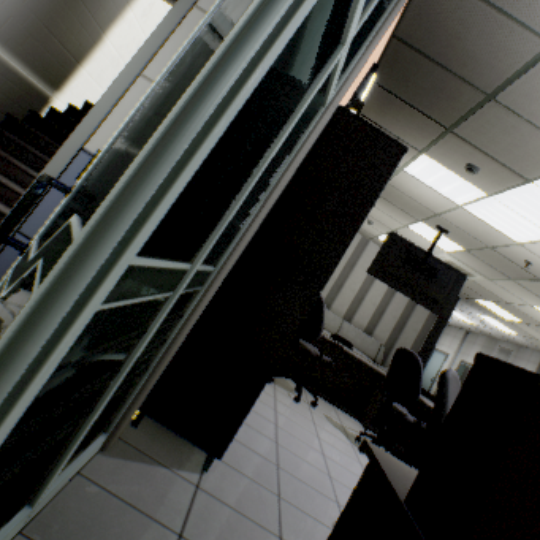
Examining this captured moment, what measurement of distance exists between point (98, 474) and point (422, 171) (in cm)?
533

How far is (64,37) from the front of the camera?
5.77m

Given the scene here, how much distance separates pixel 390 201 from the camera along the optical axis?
29.2 feet

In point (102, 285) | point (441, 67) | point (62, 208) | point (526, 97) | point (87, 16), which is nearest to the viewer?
point (102, 285)

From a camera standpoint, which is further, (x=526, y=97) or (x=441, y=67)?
(x=441, y=67)

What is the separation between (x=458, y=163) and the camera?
218 inches

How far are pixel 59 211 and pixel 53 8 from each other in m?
4.70

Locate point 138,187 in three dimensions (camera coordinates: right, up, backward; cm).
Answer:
(-21, 14, -85)

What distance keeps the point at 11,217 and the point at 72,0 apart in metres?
5.13

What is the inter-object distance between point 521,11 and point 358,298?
11365 millimetres

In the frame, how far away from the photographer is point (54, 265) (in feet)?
3.13

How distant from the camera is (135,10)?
21.7ft

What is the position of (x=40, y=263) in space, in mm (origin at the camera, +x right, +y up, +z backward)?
(-474, 29, -1162)

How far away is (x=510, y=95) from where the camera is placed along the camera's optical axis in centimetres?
369

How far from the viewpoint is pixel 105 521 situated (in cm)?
220

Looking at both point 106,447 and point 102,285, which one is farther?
point 106,447

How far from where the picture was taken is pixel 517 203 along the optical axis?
5.60m

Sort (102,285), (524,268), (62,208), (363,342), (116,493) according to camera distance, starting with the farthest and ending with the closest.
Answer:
(363,342)
(524,268)
(116,493)
(62,208)
(102,285)

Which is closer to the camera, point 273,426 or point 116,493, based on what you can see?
point 116,493

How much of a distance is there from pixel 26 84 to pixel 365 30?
4.74 metres

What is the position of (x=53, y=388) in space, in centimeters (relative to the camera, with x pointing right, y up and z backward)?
(-45, -23, -122)

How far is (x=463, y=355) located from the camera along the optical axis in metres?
19.2

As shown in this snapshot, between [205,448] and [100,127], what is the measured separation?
1837 millimetres
